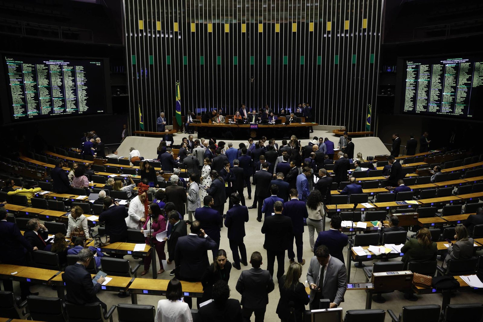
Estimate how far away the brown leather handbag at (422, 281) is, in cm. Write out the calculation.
Edge pixels: (412, 278), (432, 283)
True span ~ 26.4 cm
Apparent span = sqrt((432 - 412)**2 + (283 - 278)**2) = 21 px
Focal length ~ 370 px
Depth = focal length * true span / apparent span = 370 * 26.4 / 21 = 465.1 cm
